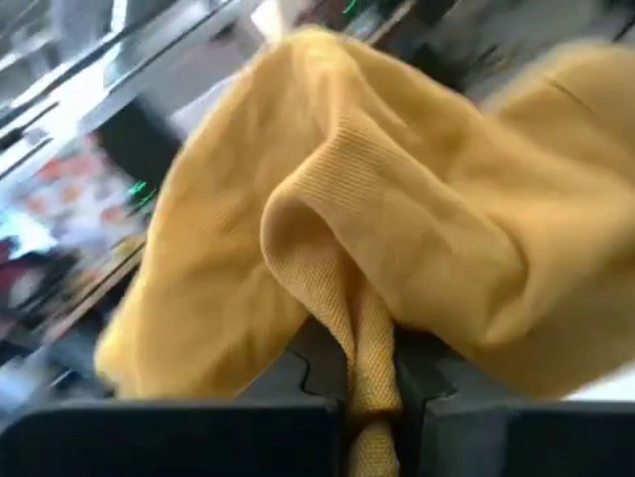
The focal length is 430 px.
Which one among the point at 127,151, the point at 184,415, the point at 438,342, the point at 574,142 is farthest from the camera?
the point at 127,151

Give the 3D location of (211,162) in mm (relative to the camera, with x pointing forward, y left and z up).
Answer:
(119, 30, 21)

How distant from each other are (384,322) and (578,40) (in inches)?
138.52

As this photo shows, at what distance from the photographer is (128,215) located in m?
3.518

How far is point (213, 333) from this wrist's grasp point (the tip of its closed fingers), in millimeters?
38

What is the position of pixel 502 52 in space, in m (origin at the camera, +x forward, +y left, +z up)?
(3.577, -1.544, 1.555)

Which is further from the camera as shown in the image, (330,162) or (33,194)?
(33,194)

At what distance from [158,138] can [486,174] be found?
11.453 feet

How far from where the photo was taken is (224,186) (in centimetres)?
11.9

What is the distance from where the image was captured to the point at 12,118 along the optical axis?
3379 millimetres

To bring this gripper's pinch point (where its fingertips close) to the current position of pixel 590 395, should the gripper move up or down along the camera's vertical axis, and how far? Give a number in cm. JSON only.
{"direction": "down", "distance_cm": 12.5}

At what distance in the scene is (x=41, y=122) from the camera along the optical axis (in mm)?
3477

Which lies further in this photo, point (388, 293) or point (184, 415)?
point (388, 293)

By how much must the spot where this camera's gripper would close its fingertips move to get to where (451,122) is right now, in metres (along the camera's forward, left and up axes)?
(0.007, -0.026, 0.052)

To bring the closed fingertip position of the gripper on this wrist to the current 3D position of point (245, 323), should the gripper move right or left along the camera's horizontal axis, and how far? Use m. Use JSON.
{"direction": "left", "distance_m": 0.029}

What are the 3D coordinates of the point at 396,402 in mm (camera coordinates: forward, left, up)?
(70, -13, -27)

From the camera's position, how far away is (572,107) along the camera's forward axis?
116mm

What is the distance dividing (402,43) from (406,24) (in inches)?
6.49

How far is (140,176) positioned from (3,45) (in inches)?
58.89

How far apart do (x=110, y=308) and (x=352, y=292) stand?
309.0 cm

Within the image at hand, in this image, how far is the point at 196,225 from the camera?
0.117 meters

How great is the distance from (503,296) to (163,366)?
8.7cm

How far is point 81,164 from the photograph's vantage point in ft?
11.465

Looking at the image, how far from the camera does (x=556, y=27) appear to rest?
3243 mm

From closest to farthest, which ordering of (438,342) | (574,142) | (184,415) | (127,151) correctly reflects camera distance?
1. (184,415)
2. (438,342)
3. (574,142)
4. (127,151)

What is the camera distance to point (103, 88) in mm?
3679

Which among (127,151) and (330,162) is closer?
(330,162)
